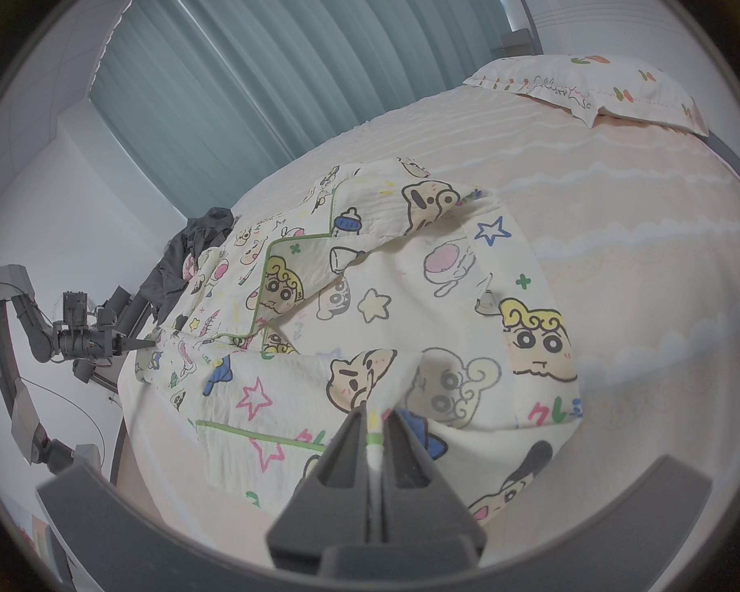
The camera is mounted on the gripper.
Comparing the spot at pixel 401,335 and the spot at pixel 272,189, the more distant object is the spot at pixel 272,189.
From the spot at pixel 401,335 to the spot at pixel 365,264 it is six centimetres.
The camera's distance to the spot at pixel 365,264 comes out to fifteen centimetres.
